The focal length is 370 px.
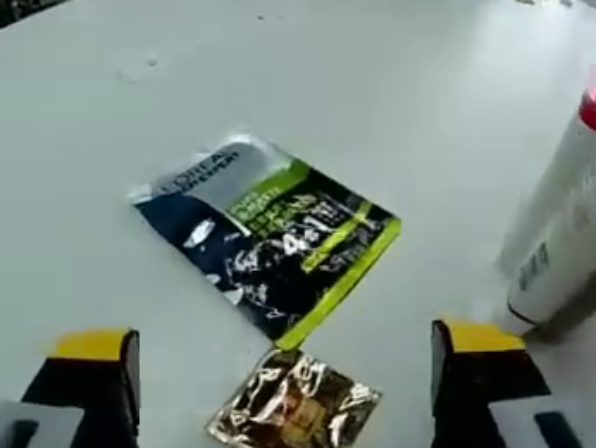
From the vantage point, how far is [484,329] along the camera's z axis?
101mm

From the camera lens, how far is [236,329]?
0.19m

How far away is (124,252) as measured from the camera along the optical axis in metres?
0.22

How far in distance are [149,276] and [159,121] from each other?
168 millimetres

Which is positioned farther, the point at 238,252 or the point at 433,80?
the point at 433,80

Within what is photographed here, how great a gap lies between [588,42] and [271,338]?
987 millimetres

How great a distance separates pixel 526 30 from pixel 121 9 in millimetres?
844

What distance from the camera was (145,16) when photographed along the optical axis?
0.52 metres

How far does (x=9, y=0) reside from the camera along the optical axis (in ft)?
5.89

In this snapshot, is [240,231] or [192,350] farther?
[240,231]

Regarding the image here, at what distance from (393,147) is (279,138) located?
0.320ft

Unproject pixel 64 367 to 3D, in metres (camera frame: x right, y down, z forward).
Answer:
(-0.059, 0.041, 0.076)

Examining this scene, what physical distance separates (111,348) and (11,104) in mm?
432

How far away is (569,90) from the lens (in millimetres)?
407

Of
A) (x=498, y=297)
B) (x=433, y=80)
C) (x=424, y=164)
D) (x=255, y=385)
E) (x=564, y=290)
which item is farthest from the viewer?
(x=433, y=80)

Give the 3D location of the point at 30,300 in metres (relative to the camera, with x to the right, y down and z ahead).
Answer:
(-0.171, 0.058, 0.187)

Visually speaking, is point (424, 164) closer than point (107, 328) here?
No

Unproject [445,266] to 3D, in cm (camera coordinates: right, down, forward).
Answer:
(9.4, 3.0, 22.2)

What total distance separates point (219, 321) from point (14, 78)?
1.586ft

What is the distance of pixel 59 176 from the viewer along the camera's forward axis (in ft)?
0.85

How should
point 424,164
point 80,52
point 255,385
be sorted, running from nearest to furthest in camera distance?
point 255,385 → point 424,164 → point 80,52

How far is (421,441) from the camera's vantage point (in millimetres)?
152

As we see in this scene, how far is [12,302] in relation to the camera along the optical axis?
0.18m
